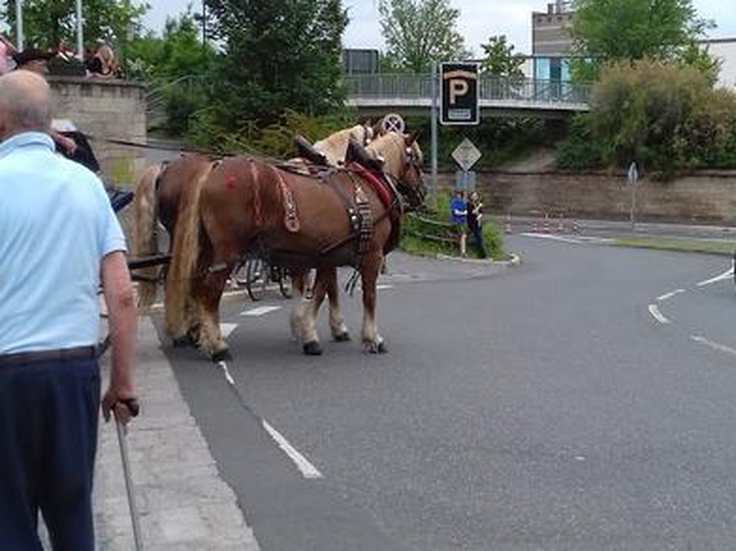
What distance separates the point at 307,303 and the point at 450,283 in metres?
11.2

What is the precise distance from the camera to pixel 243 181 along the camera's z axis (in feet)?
38.5

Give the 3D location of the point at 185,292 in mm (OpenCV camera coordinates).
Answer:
(-1710, 157, 11790)

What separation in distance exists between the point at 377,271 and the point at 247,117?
3037 centimetres

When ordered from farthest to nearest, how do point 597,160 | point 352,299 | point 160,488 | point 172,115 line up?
1. point 597,160
2. point 172,115
3. point 352,299
4. point 160,488

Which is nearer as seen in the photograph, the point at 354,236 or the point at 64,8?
the point at 354,236

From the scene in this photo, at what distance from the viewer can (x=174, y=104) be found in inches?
2109

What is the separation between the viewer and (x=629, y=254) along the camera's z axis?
116 feet

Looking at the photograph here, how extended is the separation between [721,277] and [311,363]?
16.5m

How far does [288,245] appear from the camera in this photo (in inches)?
476

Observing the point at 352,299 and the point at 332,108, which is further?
the point at 332,108

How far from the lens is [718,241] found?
145ft

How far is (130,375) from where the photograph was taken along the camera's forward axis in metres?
4.59

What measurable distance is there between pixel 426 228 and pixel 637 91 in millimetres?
33029

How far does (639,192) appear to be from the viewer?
209 feet

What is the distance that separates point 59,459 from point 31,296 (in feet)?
1.76

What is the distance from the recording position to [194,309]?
12.4m

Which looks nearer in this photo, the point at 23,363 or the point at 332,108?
the point at 23,363

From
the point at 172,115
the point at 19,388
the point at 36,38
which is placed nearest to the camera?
the point at 19,388

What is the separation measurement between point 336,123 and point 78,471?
111 feet

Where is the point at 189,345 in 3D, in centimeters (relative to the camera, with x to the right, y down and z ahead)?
(-182, 71, 1285)

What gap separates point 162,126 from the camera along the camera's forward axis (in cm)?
5437

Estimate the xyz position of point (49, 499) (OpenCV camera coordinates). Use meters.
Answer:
(-1.04, 0.73, 4.14)
